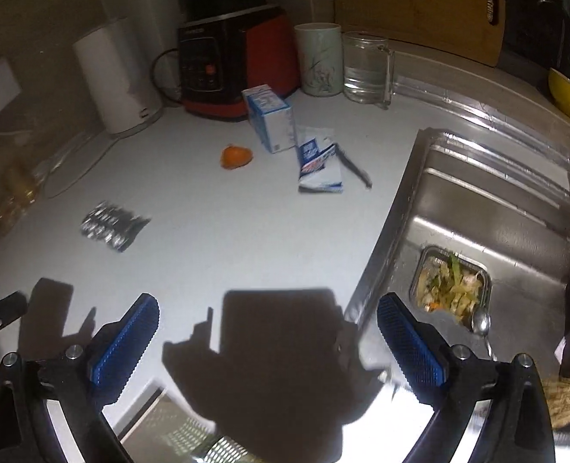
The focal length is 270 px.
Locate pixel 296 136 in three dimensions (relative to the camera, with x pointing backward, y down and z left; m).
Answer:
(-0.354, -0.132, -0.017)

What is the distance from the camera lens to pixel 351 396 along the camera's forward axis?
173 mm

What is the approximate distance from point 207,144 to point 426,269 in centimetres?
45.0

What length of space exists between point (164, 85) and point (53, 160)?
13.20 inches

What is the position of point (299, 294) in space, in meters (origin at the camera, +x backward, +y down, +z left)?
(-0.233, 0.056, -0.013)

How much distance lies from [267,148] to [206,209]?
0.127m

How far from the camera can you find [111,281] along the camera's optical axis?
0.837 feet

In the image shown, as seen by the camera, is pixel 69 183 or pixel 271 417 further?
pixel 69 183

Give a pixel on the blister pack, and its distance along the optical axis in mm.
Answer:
(114, 224), 283 mm

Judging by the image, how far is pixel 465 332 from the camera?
350 millimetres

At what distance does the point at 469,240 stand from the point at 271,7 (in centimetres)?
57.4

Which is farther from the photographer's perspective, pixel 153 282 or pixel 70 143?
pixel 70 143

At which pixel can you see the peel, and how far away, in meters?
(236, 156), 0.336 meters

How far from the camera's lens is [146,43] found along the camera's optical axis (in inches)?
15.81

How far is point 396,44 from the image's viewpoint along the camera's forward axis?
1.398 ft

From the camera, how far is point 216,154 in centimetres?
37.7

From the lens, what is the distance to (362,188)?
30.2 cm

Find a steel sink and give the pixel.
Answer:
[505, 213]

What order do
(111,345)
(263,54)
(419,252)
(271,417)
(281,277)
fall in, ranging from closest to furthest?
(111,345), (271,417), (281,277), (263,54), (419,252)

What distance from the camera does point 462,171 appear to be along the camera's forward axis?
37.7cm
